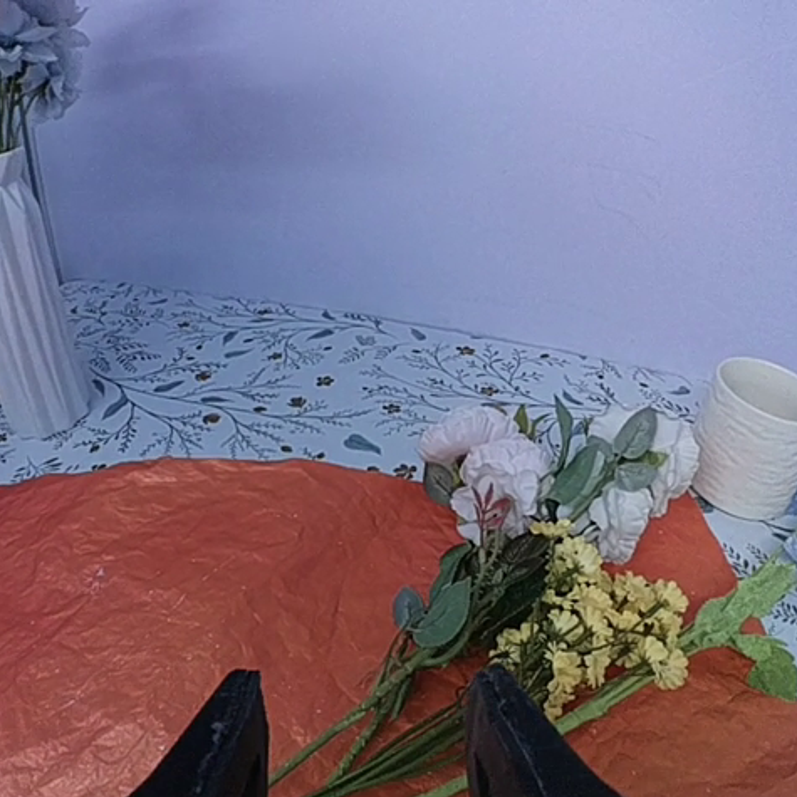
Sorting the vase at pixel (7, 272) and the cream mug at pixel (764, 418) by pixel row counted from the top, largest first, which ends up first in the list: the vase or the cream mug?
The cream mug.
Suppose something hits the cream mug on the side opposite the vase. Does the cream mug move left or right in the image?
Left.
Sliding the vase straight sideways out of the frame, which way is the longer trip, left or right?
Right.
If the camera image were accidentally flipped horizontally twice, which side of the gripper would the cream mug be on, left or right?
Right.
